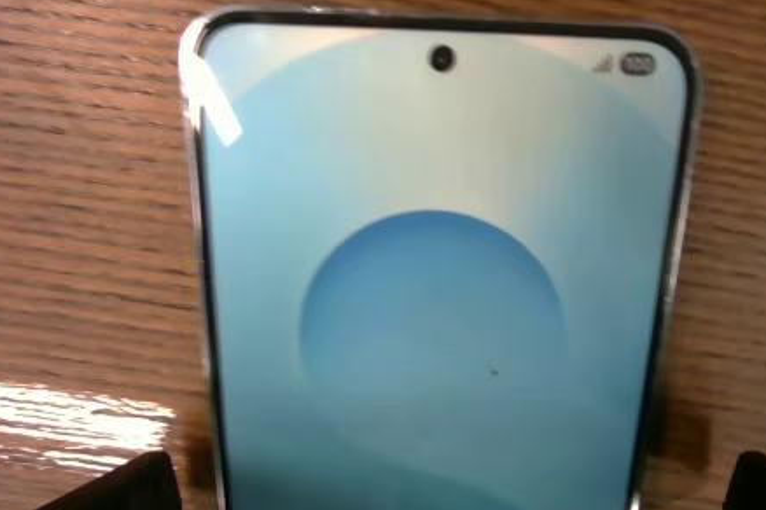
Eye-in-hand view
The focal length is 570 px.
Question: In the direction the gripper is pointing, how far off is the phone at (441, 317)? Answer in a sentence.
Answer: Ignoring sideways offset, the phone at (441, 317) is ahead of the fingertips along the tool axis by 0.6 centimetres.

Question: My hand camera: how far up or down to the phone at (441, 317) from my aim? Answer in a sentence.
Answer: For the arm to point straight at the phone at (441, 317), its up/down shift in the gripper's own frame is 2.9 centimetres up.

